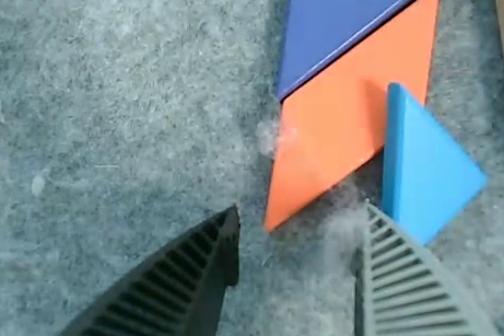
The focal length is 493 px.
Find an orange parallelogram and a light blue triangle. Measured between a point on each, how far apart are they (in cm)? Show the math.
Orange parallelogram: pixel (344, 140), depth ~ 12.4 cm
Light blue triangle: pixel (425, 170), depth ~ 11.5 cm
Gap in the image plane ~ 1.8 cm
Depth gap = 12.4 - 11.5 = 0.9 cm
Distance = sqrt(gap in the image plane**2 + depth gap**2) = sqrt(1.8**2 + 0.9**2) = 2.0 cm
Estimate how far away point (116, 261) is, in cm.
14.2
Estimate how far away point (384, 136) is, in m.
0.123
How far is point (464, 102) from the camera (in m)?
0.129
